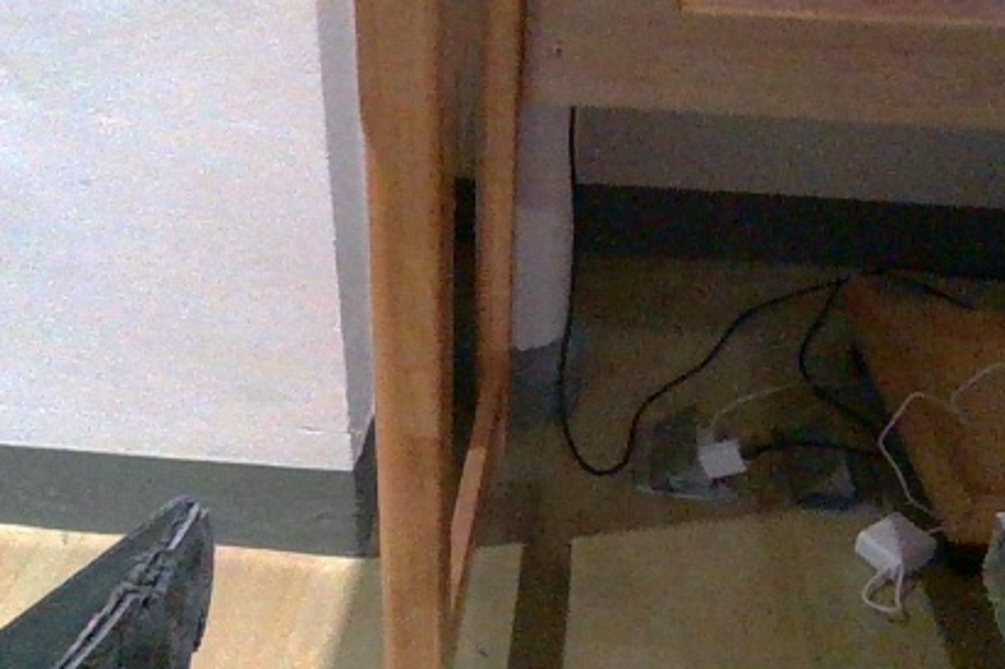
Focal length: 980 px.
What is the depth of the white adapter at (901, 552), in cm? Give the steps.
Actual span: about 5.8 cm
Edges: (873, 524), (918, 569)
Apparent span = sqrt((918 - 873)^2 + (569 - 524)^2) = 64 px
Distance from the camera = focal length * actual span / apparent span = 980 * 5.8 / 64 = 88.8 cm
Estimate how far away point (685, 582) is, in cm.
94.9
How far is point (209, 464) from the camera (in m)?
0.925
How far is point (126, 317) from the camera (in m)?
0.844
